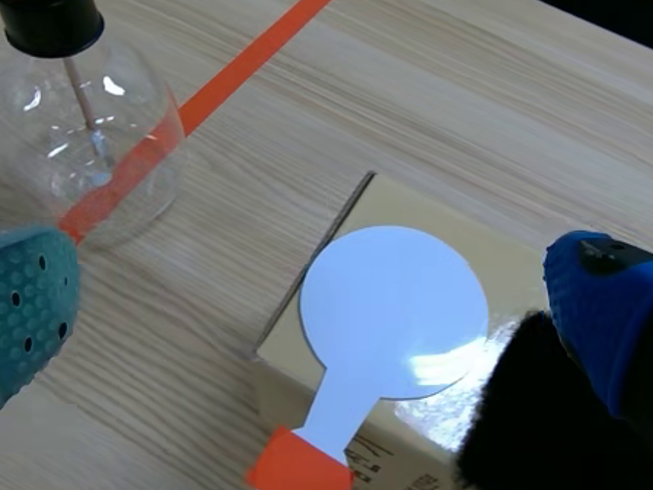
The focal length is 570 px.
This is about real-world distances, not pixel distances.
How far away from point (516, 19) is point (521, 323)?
1.156ft

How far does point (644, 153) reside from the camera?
400mm

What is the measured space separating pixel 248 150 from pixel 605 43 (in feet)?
1.048

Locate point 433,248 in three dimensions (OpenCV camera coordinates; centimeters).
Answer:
(4.3, 0.1, 22.5)

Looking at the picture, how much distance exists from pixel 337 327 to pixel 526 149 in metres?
0.252

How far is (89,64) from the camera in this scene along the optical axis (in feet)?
0.868

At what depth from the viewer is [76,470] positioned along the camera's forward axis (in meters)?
0.275

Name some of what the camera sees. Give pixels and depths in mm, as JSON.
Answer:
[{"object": "white disc paddle", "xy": [394, 314], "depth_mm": 210}]

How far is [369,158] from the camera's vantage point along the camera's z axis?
381 mm

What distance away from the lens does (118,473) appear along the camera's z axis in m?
0.275

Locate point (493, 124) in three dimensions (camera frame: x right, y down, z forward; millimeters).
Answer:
(121, -87, 405)

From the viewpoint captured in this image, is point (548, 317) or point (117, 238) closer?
point (548, 317)

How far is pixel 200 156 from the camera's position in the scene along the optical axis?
0.374 m

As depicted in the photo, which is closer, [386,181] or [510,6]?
[386,181]

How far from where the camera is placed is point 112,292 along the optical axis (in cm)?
32.3

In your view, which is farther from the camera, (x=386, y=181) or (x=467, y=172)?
(x=467, y=172)

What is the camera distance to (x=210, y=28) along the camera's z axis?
439mm

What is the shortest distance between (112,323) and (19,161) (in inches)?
3.70
